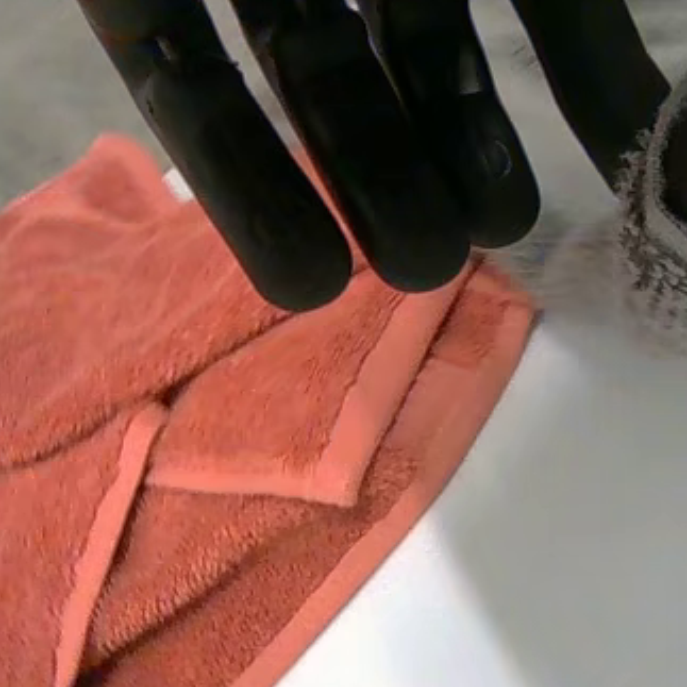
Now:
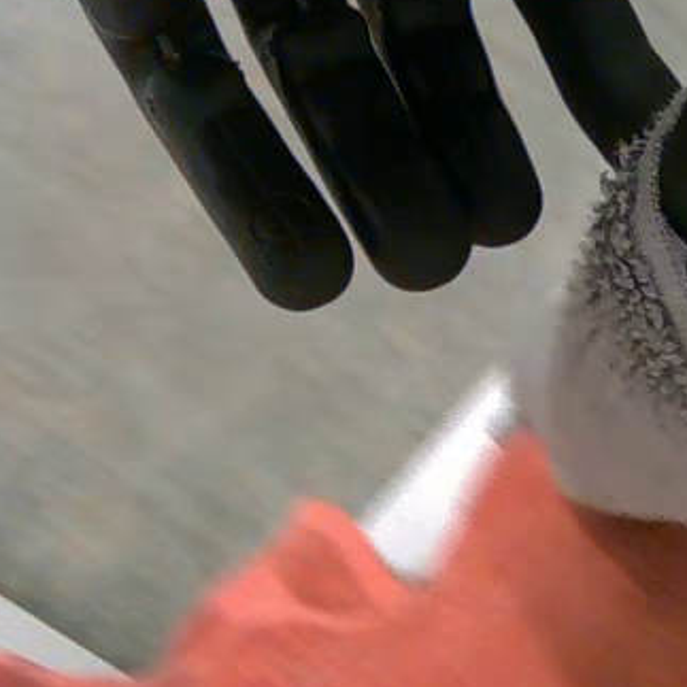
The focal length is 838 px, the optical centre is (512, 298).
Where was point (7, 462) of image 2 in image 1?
out of view
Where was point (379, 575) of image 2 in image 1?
[163, 196]
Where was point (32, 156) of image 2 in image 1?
out of view
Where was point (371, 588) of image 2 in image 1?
[156, 204]
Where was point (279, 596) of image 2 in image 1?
[72, 204]
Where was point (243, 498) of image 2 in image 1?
[46, 135]
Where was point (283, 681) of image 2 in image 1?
[68, 255]
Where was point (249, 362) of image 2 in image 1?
[54, 2]
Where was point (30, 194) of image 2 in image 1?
out of view
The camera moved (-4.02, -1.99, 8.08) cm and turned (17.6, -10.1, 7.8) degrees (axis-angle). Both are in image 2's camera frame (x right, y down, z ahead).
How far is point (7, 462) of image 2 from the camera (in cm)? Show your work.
Match in image 1: out of view, so can't triangulate
Depth by eye ≈ 48.7 cm
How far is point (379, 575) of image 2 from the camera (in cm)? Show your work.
Match in image 1: (163, 196)
Lens distortion: small
With the camera's turn undone = (163, 196) rotated by (-17.6, 10.1, -7.8) degrees = (329, 491)
Disparity in y = 491 - 575 = -84 px
Pixels from centre = 491 - 298 = 193 px
Depth = (focal length * move down - pixels from centre * move ahead) / disparity = (838 * (-1.99) - 193 * 8.08) / (-84) = (-1667.62 - 1559.44) / (-84) = -3227.06 / (-84) = 38.4 cm
